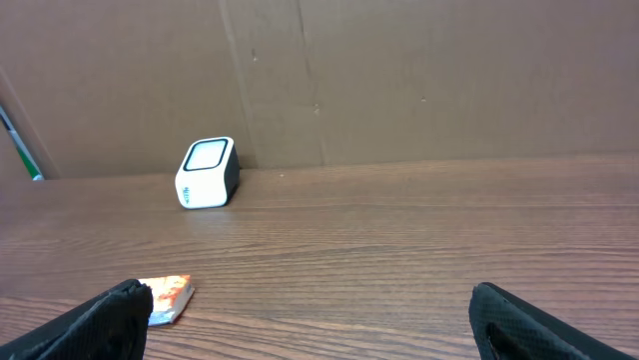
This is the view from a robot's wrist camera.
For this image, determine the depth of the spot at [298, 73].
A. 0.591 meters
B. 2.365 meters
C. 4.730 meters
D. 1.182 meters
A
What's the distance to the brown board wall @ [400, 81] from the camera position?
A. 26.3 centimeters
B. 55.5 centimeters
B
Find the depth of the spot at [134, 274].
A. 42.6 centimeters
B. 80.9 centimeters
A
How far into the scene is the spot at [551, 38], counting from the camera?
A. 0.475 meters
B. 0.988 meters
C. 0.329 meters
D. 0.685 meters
A
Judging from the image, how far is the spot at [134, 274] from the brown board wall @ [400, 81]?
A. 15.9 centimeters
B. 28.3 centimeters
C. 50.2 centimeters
C
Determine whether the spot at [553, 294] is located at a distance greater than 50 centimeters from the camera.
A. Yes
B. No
B
